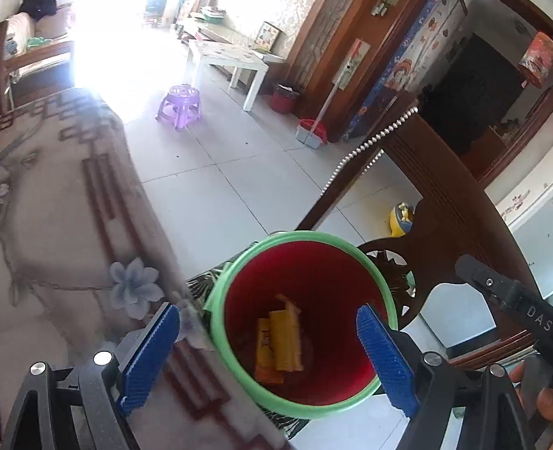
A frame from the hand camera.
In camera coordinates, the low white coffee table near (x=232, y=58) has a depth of 1.56 metres.
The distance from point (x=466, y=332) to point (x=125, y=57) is 3.90 metres.
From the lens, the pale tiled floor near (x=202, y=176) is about 1.36 metres away.
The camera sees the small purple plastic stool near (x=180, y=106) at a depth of 1.46 metres.
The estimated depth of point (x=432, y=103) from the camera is 2.78 metres.
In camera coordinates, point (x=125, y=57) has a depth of 2.02 metres.
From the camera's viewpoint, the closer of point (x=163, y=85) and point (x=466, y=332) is point (x=466, y=332).
